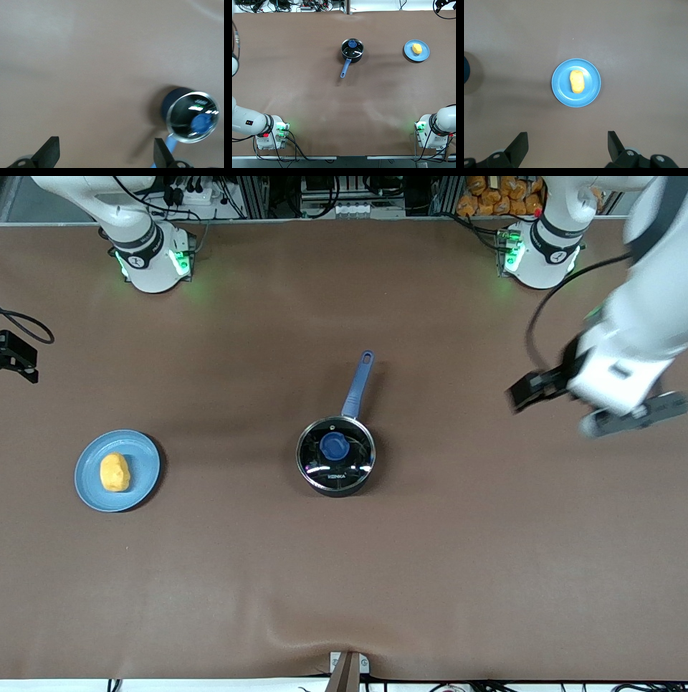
**Question:** Estimate the camera's range to the pot at (172, 102). Answer in a sentence.
**Answer:** Its depth is about 499 mm.

**Question:** Is the spot at (38, 28) further away from the camera than the spot at (186, 153)?
**Answer:** No.

**Question:** How far is the spot at (144, 82) away from the pot at (172, 102)? Tell me briefly.
**Answer:** Around 117 mm, point to point.

